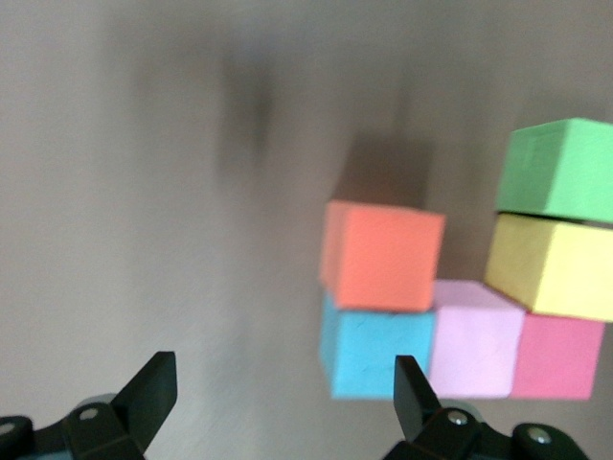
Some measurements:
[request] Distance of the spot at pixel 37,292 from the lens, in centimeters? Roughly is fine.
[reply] It's 26 cm away.
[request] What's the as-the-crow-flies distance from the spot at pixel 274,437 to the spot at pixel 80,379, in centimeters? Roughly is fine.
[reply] I get 16 cm.
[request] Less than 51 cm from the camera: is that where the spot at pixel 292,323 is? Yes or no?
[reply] yes
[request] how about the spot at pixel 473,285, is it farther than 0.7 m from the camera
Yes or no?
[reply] no
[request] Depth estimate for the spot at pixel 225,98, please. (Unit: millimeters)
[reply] About 255 mm from the camera.
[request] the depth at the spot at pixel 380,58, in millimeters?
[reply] 262 mm.
